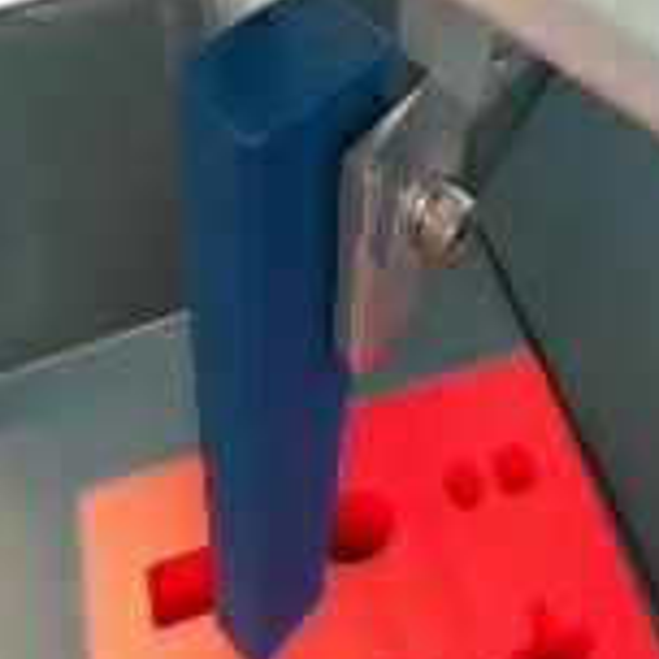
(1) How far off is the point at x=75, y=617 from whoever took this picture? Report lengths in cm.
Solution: 33.0 cm
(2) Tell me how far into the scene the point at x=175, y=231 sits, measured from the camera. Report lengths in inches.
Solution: 15.9 in
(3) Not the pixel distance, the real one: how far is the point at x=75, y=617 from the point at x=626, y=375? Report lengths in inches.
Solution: 12.0 in
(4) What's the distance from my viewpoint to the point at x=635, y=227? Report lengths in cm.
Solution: 38.0 cm
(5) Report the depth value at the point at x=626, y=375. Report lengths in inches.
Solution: 14.5 in
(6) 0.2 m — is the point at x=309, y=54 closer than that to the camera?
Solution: Yes
